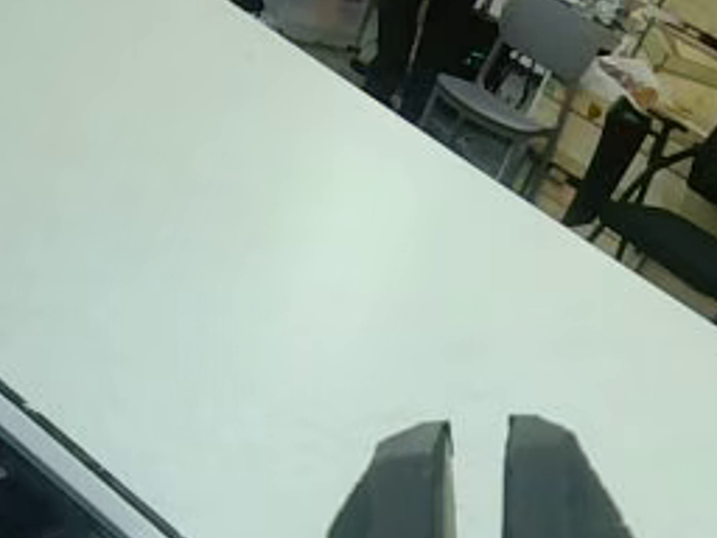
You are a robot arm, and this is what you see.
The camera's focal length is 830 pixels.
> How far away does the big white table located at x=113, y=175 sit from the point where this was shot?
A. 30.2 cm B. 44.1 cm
B
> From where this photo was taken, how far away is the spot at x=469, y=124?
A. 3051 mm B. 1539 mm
A
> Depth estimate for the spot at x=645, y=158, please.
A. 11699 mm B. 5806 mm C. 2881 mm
C
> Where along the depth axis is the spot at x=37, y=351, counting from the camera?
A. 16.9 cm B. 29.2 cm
B
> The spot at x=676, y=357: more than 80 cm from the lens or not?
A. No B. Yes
A
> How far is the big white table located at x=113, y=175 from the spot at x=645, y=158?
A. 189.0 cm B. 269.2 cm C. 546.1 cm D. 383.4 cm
B
